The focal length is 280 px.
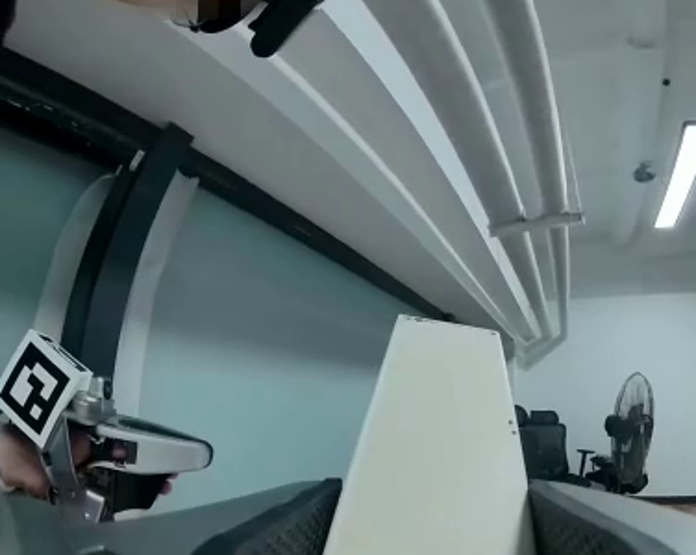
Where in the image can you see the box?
[428,518]

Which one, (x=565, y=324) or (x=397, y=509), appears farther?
(x=565, y=324)

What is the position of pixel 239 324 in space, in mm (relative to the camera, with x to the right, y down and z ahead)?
(-324, 128, 849)

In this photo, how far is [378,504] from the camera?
2.76 inches

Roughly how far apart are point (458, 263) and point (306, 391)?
903 millimetres

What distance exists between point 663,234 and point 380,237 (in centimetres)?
372.9

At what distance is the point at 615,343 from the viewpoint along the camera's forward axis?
2067 mm

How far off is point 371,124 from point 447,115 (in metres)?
0.23

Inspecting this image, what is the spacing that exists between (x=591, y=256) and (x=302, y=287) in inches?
135.68

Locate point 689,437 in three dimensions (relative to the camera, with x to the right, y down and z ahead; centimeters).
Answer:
(335.2, 146.1, 110.3)

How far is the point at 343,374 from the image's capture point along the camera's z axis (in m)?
1.11

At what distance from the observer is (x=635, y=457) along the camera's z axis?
2.889 feet

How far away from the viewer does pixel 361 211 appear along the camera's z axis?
92.7 centimetres

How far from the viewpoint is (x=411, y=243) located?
103.6 centimetres

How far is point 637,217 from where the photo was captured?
2.00 meters

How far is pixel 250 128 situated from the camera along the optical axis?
68.7 centimetres

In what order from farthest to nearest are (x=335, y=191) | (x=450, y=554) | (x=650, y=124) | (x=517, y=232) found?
(x=650, y=124), (x=517, y=232), (x=335, y=191), (x=450, y=554)

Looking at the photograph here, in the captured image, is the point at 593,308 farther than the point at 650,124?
Yes
